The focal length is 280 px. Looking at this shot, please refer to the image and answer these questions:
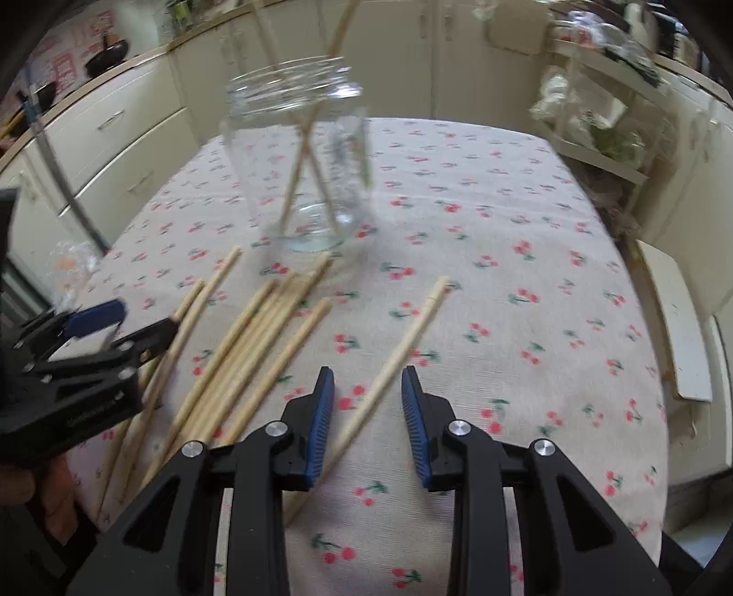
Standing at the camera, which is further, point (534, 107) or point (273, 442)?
point (534, 107)

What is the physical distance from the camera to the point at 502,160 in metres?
0.24

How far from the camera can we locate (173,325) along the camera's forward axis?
0.14 meters

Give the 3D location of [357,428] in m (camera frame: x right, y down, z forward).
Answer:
(-0.005, 0.054, 0.118)

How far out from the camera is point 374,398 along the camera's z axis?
12.6 centimetres

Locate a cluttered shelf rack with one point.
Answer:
(595, 114)

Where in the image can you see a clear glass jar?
(307, 164)

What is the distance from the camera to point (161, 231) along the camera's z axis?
8.67 inches

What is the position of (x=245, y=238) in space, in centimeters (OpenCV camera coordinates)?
(-9.5, -5.3, 20.0)

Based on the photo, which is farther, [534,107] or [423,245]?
[534,107]

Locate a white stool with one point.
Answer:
[678,321]

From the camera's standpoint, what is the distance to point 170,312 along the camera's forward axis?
16.3 centimetres

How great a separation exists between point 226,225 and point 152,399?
0.15m

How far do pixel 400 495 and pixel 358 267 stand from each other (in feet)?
0.42

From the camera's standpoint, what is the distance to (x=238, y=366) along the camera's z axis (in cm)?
13.8

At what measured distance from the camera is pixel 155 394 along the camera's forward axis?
12.9cm

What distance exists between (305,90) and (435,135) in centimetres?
23.6

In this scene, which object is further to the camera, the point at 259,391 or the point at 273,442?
the point at 259,391

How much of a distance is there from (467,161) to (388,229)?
0.14 m

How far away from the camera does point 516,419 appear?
11.2cm
